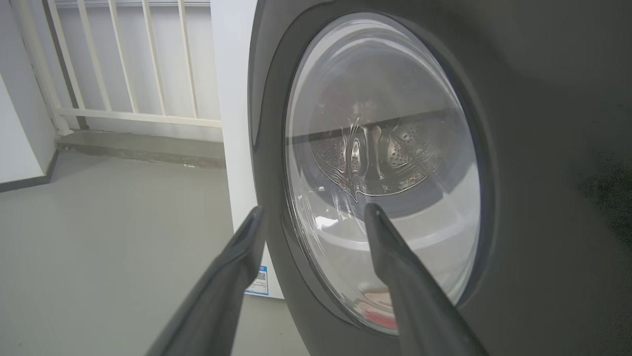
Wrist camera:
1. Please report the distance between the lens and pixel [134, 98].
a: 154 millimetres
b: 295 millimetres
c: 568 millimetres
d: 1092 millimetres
d: 1092 millimetres
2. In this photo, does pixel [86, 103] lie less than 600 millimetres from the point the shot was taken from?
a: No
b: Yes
a: No
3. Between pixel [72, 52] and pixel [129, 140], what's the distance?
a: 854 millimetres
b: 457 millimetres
b: 457 millimetres
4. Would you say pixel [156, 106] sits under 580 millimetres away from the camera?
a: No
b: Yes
a: No
